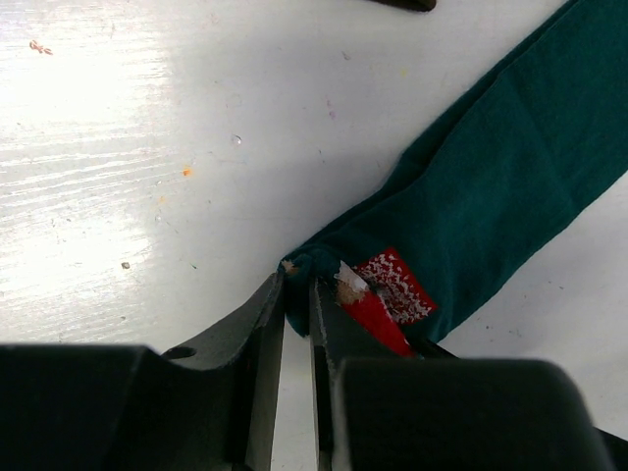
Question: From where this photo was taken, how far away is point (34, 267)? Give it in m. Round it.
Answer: Approximately 0.14 meters.

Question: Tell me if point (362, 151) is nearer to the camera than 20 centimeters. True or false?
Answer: True.

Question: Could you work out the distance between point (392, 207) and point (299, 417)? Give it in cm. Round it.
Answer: Approximately 12 centimeters.

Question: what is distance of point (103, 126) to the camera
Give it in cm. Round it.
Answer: Approximately 13 centimeters.

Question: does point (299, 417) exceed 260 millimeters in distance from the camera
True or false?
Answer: False.

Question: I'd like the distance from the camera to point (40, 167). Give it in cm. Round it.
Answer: Approximately 13 centimeters.

